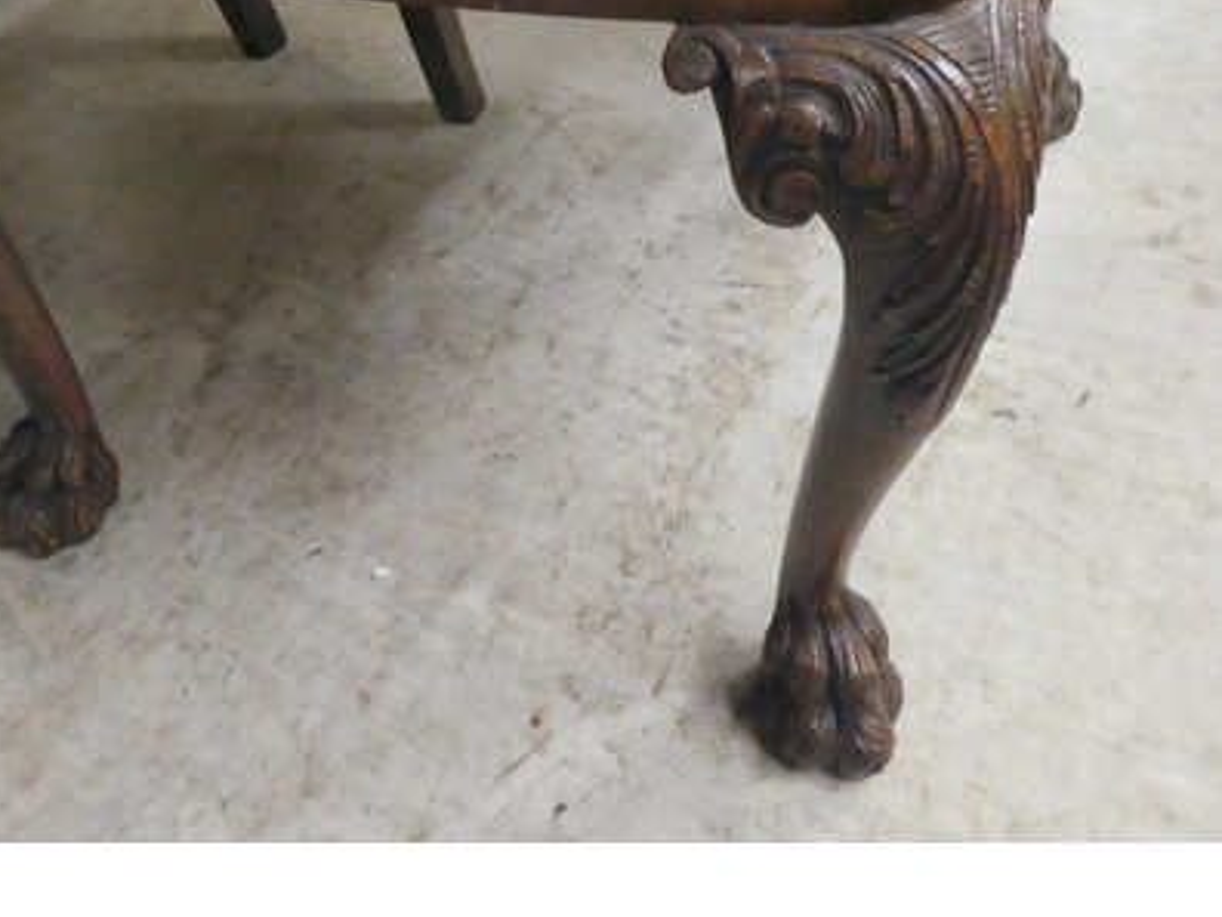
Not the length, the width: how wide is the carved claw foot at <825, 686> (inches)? ~2.8 inches
